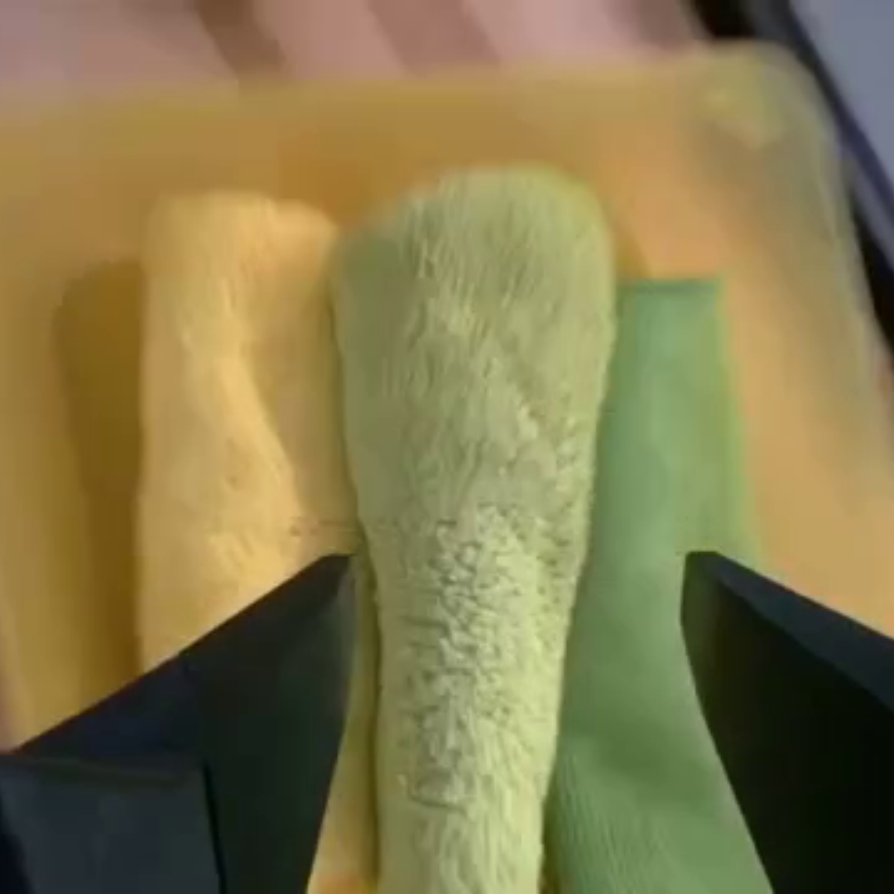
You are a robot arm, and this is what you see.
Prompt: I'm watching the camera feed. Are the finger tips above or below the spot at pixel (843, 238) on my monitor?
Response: Below.

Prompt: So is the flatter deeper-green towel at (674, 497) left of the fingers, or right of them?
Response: Right.

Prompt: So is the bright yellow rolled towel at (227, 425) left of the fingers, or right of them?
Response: Left.

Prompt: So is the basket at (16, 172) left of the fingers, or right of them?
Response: Left.

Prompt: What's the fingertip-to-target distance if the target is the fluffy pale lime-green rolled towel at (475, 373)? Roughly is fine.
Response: About 6 centimetres.

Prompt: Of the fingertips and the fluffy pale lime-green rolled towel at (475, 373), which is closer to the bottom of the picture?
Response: The fingertips.

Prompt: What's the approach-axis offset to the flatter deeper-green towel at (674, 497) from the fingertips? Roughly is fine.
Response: About 7 centimetres.

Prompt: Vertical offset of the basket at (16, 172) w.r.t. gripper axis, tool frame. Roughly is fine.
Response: Up 5 centimetres.

